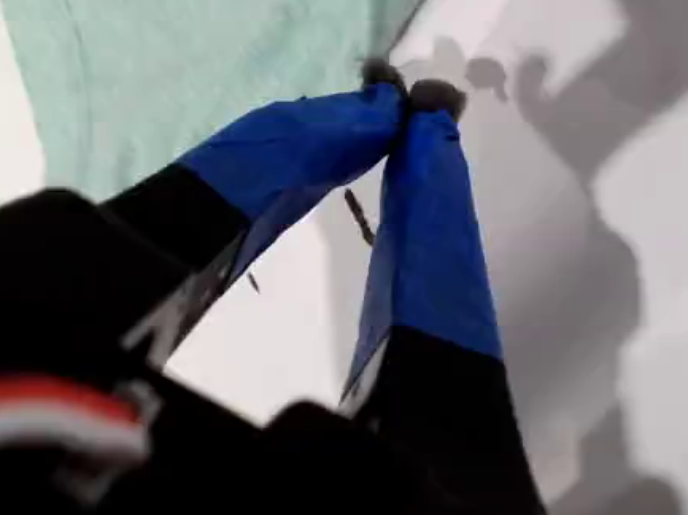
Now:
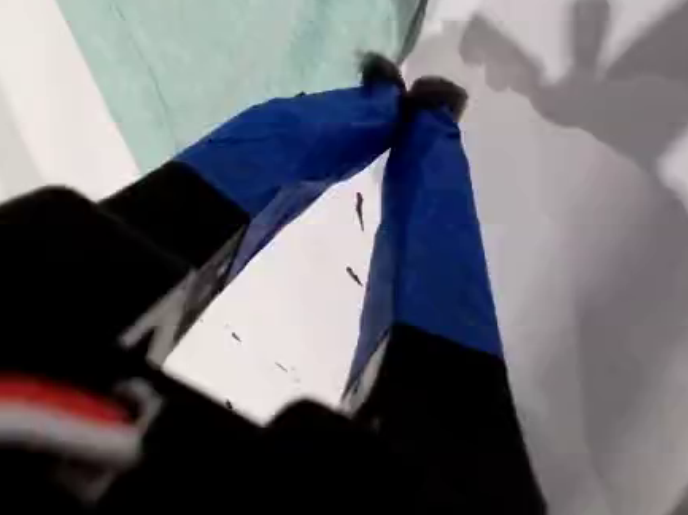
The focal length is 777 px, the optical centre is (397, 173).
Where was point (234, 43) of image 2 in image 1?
[184, 32]
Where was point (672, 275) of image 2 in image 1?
[563, 343]
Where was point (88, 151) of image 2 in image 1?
out of view
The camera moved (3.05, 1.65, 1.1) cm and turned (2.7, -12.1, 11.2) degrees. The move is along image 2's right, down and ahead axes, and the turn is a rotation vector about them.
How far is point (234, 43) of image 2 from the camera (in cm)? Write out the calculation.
Match in image 1: (184, 32)
Lens distortion: small
Corrected for the turn = (184, 32) rotated by (-2.7, 12.1, -11.2) degrees = (334, 100)
Parallax in x = 334 - 234 = 100 px
Pixels from centre = 334 - 397 = -63 px
Depth = (focal length · move right - pixels from centre · move ahead) / parallax = (777 · 3.05 - (-63) · 1.1) / 100 = (2369.85 - (-69.3)) / 100 = 2439.15 / 100 = 24.4 cm
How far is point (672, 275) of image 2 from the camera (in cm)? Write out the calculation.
Match in image 1: (563, 343)
Lens distortion: small
Corrected for the turn = (563, 343) rotated by (-2.7, 12.1, -11.2) degrees = (785, 341)
Parallax in x = 785 - 672 = 113 px
Pixels from centre = 785 - 397 = 388 px
Depth = (focal length · move right - pixels from centre · move ahead) / parallax = (777 · 3.05 - 388 · 1.1) / 113 = (2369.85 - 426.8) / 113 = 1943.05 / 113 = 17.2 cm
